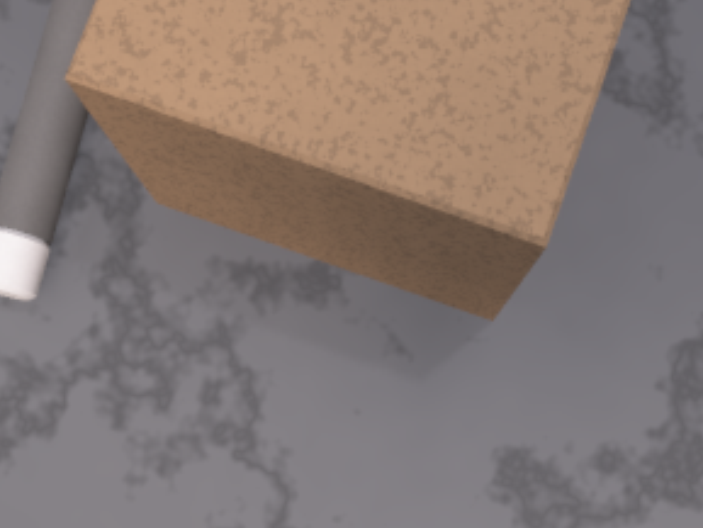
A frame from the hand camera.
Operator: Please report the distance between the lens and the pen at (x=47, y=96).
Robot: 17.9 cm
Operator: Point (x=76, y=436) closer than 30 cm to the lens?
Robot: yes
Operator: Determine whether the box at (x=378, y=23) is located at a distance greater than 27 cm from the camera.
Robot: no
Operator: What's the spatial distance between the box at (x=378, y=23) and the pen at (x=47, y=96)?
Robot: 7.3 cm
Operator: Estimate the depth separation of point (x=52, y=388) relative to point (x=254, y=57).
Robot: 4.8 cm
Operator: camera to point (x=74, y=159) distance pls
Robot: 18.2 cm
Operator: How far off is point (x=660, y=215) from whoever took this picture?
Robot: 18.4 cm
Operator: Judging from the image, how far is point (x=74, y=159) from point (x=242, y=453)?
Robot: 6.0 cm
